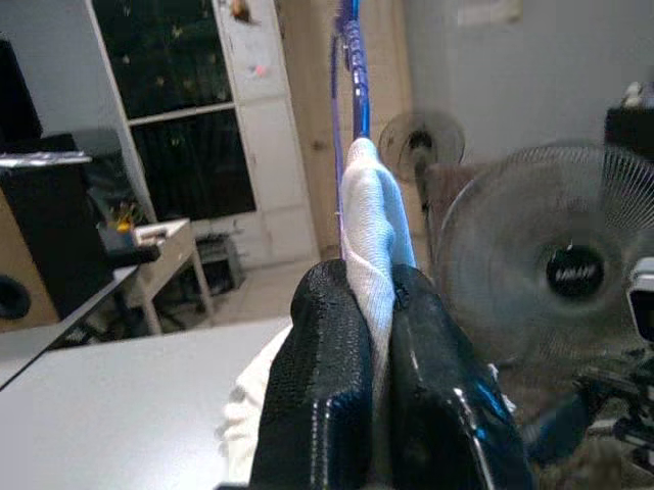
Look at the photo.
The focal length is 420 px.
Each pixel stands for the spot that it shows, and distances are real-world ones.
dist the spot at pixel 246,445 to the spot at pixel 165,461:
4.5 inches.
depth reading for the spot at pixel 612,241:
28.8 inches.
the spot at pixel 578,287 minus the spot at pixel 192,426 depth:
7.3 inches.
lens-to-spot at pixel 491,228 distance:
30.2 inches.
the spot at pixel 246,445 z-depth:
18.7 inches.
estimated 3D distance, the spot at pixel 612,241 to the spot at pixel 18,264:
47.6 inches.
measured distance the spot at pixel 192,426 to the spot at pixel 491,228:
23.5 inches.
